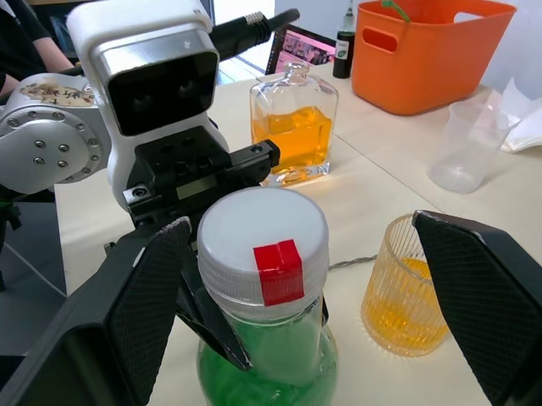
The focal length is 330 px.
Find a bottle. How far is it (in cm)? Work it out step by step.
Location: (292, 107)
Endpoints: (292, 62), (296, 182)
Span in pixels = √((296 - 292)² + (182 - 62)²) = 120 px
True span ≈ 14.1 cm
Distance = focal length × true span / span in pixels = 330 × 14.1 / 120 = 38.8 cm
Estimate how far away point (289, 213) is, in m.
0.090
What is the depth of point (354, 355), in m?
0.263
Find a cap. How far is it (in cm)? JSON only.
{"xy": [262, 236], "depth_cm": 8.4}
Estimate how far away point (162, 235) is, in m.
0.081
